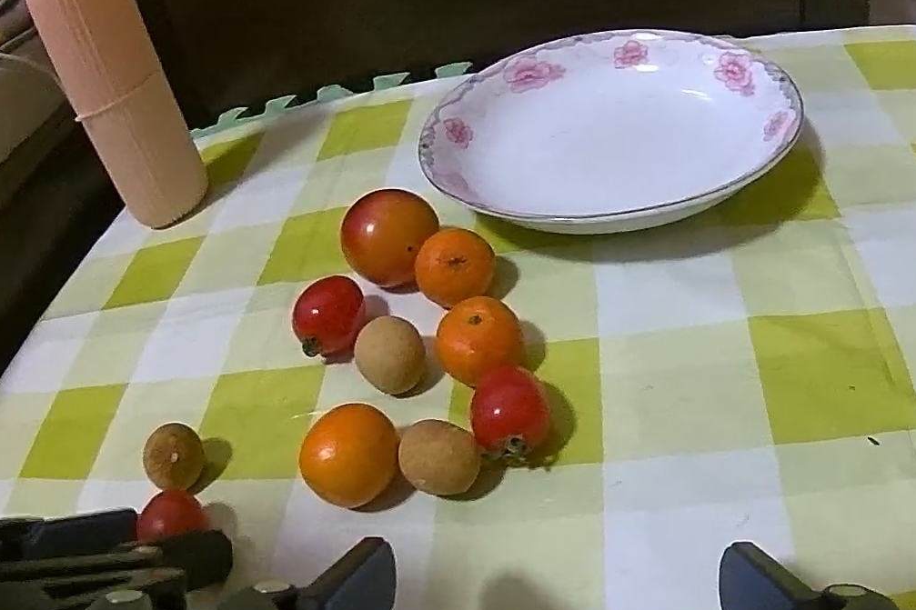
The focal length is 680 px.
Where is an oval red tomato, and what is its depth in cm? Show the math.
Position in the image: (511, 405)
Edges: (500, 366), (517, 460)
Apparent size = sqrt((517 - 500)^2 + (460 - 366)^2) = 96 px
Real size: about 3.2 cm
Distance = focal length * real size / apparent size = 680 * 3.2 / 96 = 22.7 cm
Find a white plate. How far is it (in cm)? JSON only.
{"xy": [612, 130], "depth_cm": 33.4}
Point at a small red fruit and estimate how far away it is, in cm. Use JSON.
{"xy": [173, 512], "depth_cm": 20.5}
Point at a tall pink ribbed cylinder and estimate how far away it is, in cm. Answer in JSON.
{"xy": [82, 4], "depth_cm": 24.6}
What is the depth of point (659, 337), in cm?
25.2
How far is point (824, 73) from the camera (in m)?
0.35
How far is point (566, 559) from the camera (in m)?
0.20
